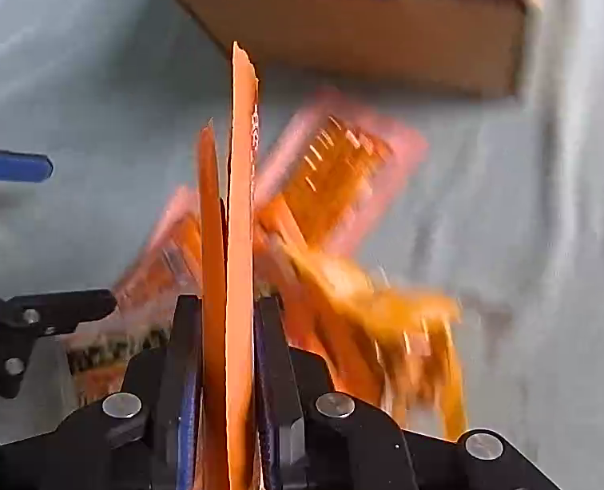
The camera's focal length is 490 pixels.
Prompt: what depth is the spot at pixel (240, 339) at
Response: ~9.8 cm

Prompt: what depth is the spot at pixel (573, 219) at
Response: ~23.2 cm

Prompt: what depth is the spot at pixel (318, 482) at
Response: ~7.3 cm

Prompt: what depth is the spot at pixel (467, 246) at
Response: ~24.8 cm

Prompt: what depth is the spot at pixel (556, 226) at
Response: ~23.5 cm

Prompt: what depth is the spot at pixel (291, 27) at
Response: ~27.8 cm

